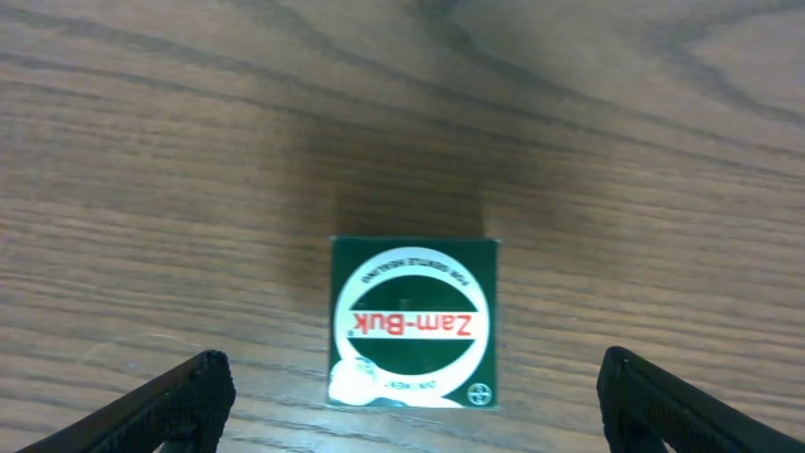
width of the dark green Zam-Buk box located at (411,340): 6 cm
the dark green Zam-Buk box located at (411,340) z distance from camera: 15 cm
